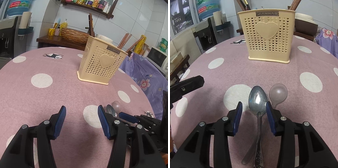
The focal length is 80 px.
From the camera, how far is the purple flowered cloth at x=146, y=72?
about 29.2 inches

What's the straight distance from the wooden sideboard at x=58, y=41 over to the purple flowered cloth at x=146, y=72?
about 41.2 inches

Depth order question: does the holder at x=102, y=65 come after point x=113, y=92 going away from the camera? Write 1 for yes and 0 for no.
0

